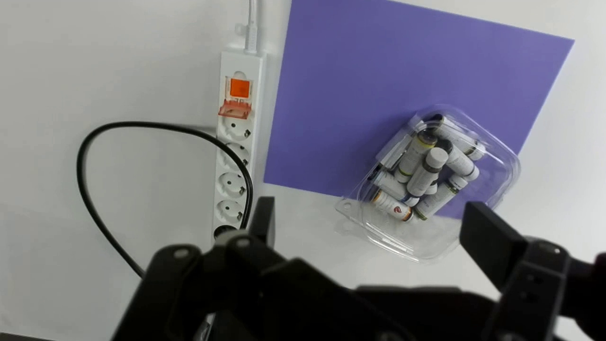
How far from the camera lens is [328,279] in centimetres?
9.1

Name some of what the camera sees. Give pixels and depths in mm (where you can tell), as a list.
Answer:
- black cable (142, 124)
- white power strip (238, 132): 438 mm
- container (425, 244): 514 mm

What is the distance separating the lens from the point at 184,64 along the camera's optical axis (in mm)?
429

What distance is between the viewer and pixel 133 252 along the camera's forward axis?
1.860ft

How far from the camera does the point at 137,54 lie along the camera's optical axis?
1.398 ft

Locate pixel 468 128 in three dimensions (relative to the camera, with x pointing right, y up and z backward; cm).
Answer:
(21.0, 5.6, -44.5)

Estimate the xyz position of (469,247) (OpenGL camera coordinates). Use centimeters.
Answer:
(7.3, -3.4, -15.4)

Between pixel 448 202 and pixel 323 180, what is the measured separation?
0.578ft

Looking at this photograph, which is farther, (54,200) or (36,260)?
(36,260)

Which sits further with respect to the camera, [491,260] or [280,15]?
[280,15]

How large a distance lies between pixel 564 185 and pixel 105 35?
2.067 feet

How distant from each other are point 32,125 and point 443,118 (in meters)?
0.54

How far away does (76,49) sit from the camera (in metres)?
0.42

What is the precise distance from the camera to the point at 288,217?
1.721 ft

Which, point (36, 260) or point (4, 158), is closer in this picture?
point (4, 158)

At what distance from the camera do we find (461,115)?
0.44 meters

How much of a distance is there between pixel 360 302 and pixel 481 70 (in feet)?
1.37

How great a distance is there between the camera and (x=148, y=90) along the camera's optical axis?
0.45 metres
